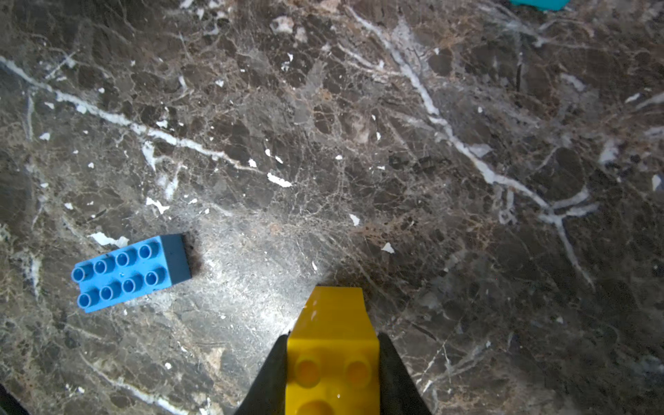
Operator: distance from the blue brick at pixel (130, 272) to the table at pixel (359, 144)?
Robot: 170mm
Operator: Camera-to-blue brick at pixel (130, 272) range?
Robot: 152mm
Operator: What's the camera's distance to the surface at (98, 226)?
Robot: 175mm
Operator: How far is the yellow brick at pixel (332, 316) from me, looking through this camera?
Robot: 106mm
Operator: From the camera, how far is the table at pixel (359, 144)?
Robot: 158mm
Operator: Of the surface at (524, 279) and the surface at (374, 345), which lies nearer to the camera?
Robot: the surface at (374, 345)
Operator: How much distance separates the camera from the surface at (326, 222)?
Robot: 159mm
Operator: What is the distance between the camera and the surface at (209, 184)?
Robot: 167mm
